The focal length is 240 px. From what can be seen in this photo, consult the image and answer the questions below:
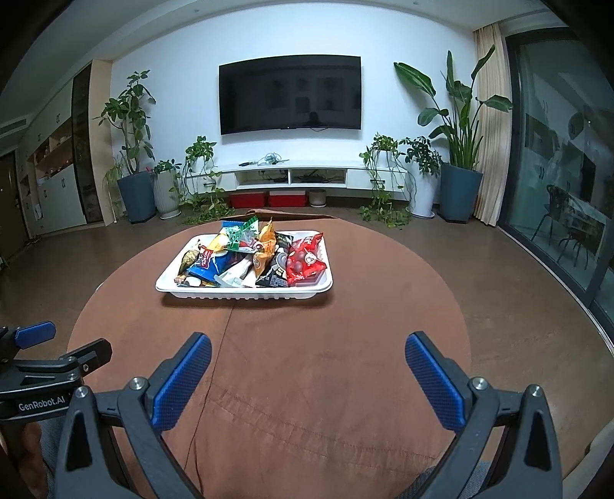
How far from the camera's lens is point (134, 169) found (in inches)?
76.76

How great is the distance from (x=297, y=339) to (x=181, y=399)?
21.3 cm

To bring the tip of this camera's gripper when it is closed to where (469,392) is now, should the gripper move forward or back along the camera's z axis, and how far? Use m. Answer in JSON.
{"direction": "back", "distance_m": 0.068}

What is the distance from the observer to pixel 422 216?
6.850 ft

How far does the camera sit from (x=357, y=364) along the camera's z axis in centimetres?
24.6

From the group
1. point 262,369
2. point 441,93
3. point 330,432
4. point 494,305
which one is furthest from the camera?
point 441,93

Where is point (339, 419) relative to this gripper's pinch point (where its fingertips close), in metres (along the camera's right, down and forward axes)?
(0.029, 0.110, 0.058)

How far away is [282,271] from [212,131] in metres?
2.243

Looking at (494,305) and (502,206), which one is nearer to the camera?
(494,305)

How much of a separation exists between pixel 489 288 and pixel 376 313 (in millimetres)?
1365

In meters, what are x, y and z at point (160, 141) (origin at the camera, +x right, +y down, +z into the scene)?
(-1.570, -1.321, 1.883)

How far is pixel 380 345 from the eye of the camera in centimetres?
26.9

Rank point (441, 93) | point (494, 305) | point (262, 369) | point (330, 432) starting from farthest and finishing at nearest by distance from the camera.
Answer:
point (441, 93)
point (494, 305)
point (262, 369)
point (330, 432)

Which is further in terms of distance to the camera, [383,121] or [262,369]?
[383,121]

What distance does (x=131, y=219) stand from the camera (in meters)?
2.065

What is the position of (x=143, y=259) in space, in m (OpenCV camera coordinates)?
(-0.389, -0.015, 0.458)

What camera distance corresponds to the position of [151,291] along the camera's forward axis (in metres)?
0.360

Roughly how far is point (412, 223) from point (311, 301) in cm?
191.3

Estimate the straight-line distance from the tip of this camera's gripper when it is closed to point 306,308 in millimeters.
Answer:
205

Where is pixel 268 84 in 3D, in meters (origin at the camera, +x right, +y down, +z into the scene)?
(-0.365, -1.668, 1.663)

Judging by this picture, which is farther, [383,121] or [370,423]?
[383,121]

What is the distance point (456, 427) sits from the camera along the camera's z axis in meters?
0.056

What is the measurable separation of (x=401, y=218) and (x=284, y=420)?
2015mm

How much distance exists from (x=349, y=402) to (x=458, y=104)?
8.854 ft

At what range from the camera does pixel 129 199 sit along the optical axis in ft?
6.320

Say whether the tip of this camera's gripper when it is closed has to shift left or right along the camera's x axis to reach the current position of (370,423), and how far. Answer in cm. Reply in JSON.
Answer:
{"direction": "right", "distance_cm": 5.8}

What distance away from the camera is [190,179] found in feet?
6.555
